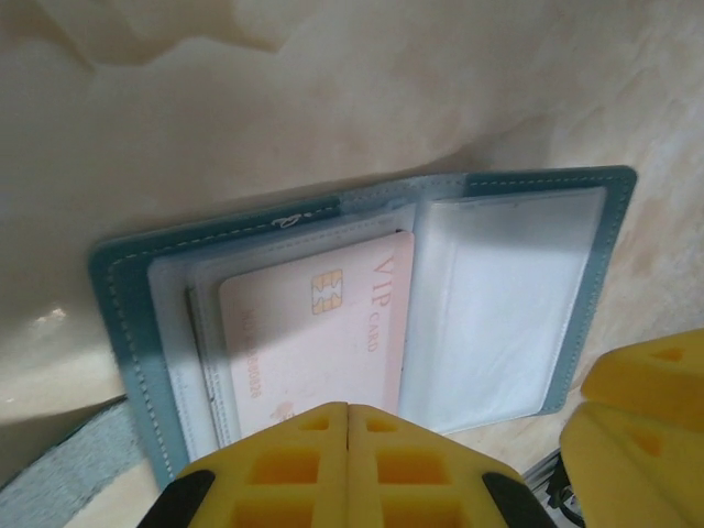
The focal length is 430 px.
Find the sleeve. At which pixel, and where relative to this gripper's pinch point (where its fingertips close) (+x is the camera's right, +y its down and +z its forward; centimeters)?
(506, 307), offset (5.3, -2.1, 5.0)

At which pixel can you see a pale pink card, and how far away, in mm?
(319, 330), 114 mm

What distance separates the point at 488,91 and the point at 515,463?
245mm

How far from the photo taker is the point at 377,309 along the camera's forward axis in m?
0.123

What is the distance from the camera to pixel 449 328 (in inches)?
5.59

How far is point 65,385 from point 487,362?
0.416 feet

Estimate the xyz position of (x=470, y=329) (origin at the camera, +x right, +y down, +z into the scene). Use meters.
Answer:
(0.042, 0.021, 0.144)

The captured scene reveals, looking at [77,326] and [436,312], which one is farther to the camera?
[436,312]

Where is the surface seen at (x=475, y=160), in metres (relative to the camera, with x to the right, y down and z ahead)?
(0.041, -0.034, 0.136)

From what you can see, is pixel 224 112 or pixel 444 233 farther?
pixel 444 233

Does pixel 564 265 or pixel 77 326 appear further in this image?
pixel 564 265

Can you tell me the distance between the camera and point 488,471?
6.4cm

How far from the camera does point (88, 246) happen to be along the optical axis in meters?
0.085

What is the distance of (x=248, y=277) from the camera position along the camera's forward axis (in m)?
0.096

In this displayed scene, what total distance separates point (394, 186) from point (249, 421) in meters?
0.075

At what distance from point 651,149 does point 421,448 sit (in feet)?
0.650

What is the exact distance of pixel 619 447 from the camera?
0.256 feet

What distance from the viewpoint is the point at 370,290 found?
11.8 centimetres

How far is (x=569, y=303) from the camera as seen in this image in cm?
15.0
